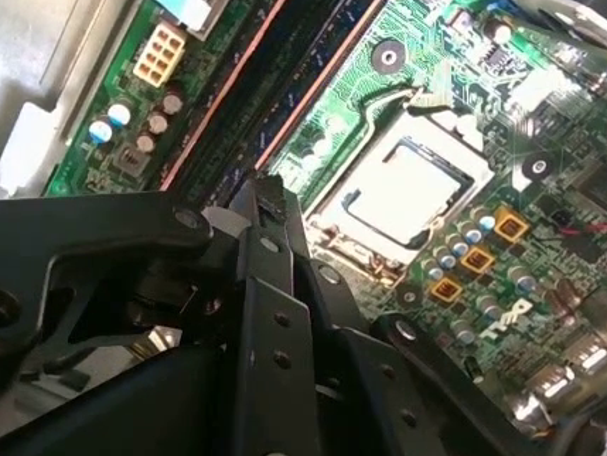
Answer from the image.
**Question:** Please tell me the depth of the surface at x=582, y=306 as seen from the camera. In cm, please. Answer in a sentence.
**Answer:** Along the camera's viewing axis, the surface at x=582, y=306 is 26.3 cm out.

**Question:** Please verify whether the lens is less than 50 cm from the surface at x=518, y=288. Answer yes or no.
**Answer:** yes

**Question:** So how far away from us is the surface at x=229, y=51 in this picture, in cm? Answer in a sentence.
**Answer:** The distance from the camera to the surface at x=229, y=51 is 18.4 cm.

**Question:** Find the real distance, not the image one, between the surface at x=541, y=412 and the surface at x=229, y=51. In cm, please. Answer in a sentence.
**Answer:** The segment joining the surface at x=541, y=412 and the surface at x=229, y=51 has a length of 22.6 cm.

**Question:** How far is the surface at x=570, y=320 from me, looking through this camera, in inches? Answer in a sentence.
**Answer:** Measured from the camera, the surface at x=570, y=320 is 10.5 in away.

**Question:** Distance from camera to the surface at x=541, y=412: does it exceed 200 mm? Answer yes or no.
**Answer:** yes

